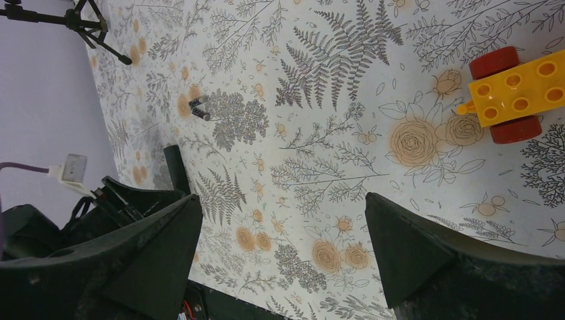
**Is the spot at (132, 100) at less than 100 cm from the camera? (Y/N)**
Y.

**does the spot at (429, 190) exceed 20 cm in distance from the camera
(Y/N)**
Y.

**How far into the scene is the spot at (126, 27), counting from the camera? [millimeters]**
550 mm.

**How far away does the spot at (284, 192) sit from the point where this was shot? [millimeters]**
369 mm.

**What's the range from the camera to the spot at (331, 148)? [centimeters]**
31.0 cm.

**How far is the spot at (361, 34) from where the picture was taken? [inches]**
10.4 in.

